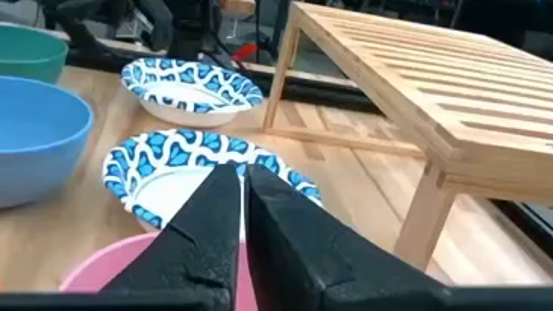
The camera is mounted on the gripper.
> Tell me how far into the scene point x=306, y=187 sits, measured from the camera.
~43.5 centimeters
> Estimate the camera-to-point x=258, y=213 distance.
~9.0 centimeters
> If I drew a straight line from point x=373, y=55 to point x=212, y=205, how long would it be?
~31.9 centimeters
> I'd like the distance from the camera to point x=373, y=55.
~38.0 centimeters
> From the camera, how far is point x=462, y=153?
~23.6 centimeters
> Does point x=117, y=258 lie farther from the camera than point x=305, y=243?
yep
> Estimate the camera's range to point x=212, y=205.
~8.4 centimeters
